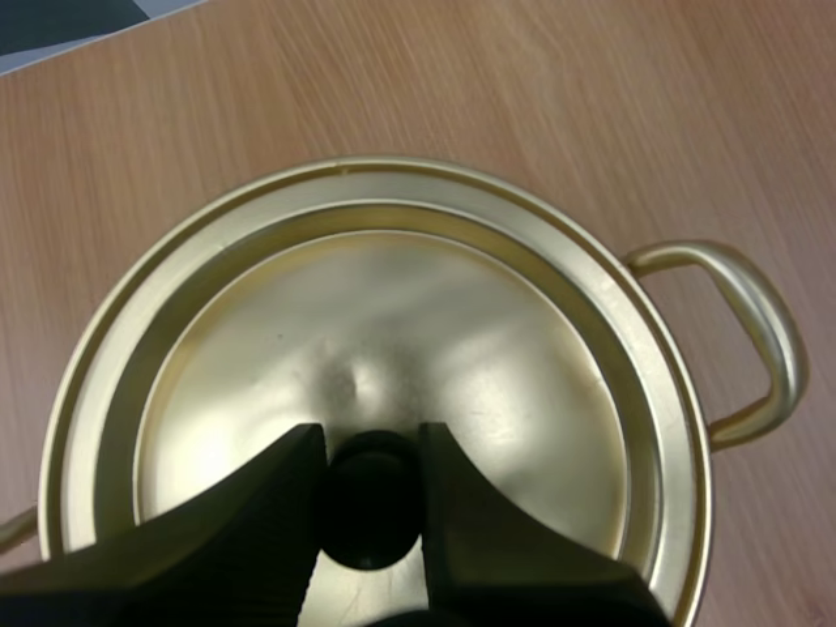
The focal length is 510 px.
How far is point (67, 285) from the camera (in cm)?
24.6
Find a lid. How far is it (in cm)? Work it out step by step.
Location: (349, 294)
Edges: (82, 343), (695, 403)
Size in pixels = √((695 − 82)² + (403 − 343)²) = 616 px
Physical size ≈ 16.7 cm
Depth = focal length × physical size ÷ size in pixels = 510 × 16.7 ÷ 616 = 13.8 cm
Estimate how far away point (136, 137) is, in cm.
25.3
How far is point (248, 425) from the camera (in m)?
0.150
